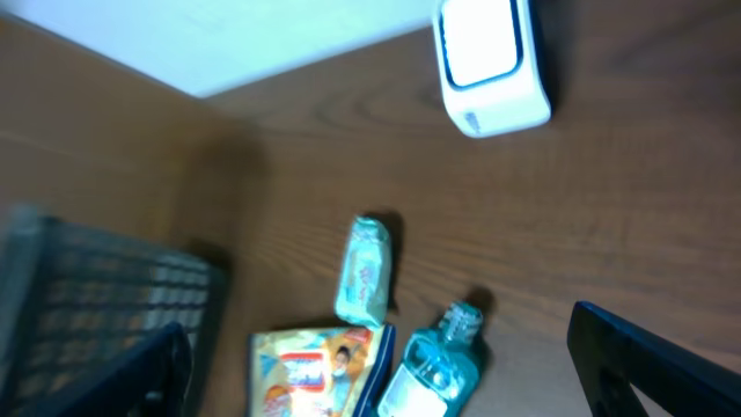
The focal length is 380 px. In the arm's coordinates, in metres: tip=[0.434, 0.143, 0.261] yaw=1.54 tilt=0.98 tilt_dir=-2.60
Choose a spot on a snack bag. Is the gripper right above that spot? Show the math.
Snack bag: pixel (317, 371)
Where the gripper would land: (583, 343)
Error right in the image ≈ -0.263 m
Error up in the image ≈ -0.031 m
Image right, in the arm's axes = (cos(yaw), sin(yaw)) = (cos(1.54), sin(1.54)) = (0.031, 1.000)
Image up, in the arm's axes = (-sin(yaw), cos(yaw)) = (-1.000, 0.031)
Move = error right · image right + error up · image up = -0.263 · (0.031, 1.000) + (-0.031) · (-1.000, 0.031) = (0.023, -0.264) m
New position = tip + move = (0.434, 0.143) + (0.023, -0.264) = (0.457, -0.121) m
Length of the move = √(0.023² + (-0.264)²) = 0.265 m
Lined up (within 0.02 m)? 0.265 ≥ 0.02, so no
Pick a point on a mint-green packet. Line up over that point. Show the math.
Mint-green packet: pixel (361, 301)
Where the gripper would land: (583, 343)
Error right in the image ≈ -0.201 m
Error up in the image ≈ 0.042 m
Image right, in the arm's axes = (cos(yaw), sin(yaw)) = (cos(1.54), sin(1.54)) = (0.031, 1.000)
Image up, in the arm's axes = (-sin(yaw), cos(yaw)) = (-1.000, 0.031)
Move = error right · image right + error up · image up = -0.201 · (0.031, 1.000) + 0.042 · (-1.000, 0.031) = (-0.048, -0.200) m
New position = tip + move = (0.434, 0.143) + (-0.048, -0.200) = (0.386, -0.057) m
Length of the move = √((-0.048)² + (-0.200)²) = 0.206 m
Already lined up (within 0.02 m)? 0.206 ≥ 0.02, so no
